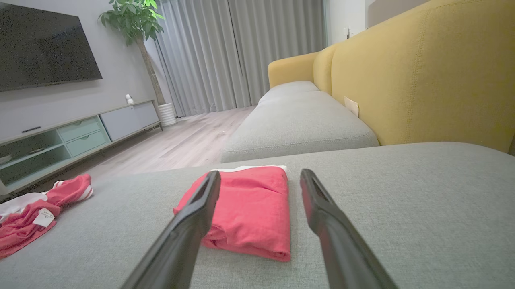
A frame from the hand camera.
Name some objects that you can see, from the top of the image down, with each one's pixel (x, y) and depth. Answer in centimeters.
- green potted tree: [136, 20], 279.9 cm
- gray curtain: [215, 55], 363.4 cm
- yellow gray sofa: [435, 70], 46.2 cm
- green gray tv cabinet: [38, 154], 162.5 cm
- yellow gray sofa: [439, 215], 23.3 cm
- folded red shirt: [251, 216], 23.2 cm

